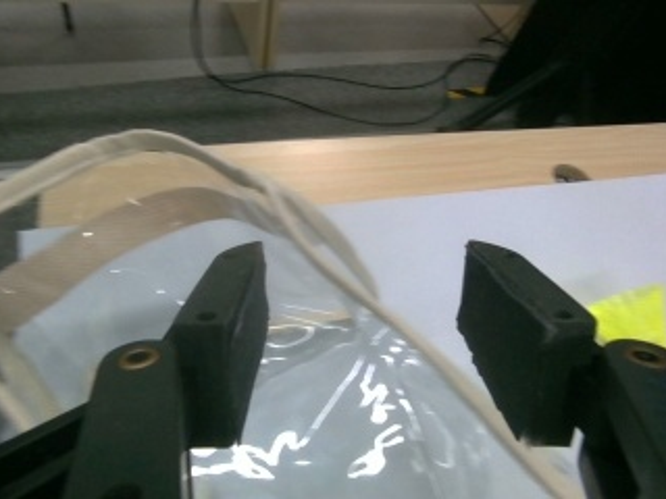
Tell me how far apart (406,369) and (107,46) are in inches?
63.22

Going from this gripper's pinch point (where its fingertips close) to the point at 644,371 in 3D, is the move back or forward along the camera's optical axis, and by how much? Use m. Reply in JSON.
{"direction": "back", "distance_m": 0.050}

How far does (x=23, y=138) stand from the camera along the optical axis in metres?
1.220

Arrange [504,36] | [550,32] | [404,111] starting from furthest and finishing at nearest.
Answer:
[504,36] → [404,111] → [550,32]

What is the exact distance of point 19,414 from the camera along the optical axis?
0.337 feet

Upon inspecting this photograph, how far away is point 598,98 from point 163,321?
1617 millimetres

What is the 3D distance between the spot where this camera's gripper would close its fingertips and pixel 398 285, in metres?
0.265

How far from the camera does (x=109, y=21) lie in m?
1.555

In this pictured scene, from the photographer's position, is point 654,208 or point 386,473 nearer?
point 386,473

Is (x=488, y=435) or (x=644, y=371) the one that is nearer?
(x=644, y=371)

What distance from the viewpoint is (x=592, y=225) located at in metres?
0.462

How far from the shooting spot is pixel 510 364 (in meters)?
0.082

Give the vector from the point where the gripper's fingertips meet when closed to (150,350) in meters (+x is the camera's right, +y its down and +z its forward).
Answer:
(-0.034, 0.008, -0.046)

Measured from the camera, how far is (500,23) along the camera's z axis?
7.093 ft

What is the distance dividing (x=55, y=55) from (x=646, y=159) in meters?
1.622

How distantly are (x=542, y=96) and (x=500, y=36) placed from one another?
2.295 ft

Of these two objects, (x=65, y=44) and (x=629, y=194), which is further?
(x=65, y=44)

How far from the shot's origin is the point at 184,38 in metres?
1.592

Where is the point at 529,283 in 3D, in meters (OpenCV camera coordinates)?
(0.036, 0.006, 0.084)

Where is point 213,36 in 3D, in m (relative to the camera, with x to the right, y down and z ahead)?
(-0.439, -0.781, 1.636)

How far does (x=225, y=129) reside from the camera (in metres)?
1.393

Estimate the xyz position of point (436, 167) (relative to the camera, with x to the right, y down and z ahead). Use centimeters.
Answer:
(11.2, -9.0, 49.5)

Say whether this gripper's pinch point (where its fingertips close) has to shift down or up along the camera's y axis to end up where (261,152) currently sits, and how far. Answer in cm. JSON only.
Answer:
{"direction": "up", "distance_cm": 10.5}

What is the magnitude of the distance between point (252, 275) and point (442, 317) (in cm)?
30.1

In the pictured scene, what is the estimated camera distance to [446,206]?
43.4 cm

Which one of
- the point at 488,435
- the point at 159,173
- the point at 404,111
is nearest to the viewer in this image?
the point at 488,435

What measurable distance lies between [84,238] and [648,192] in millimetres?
561
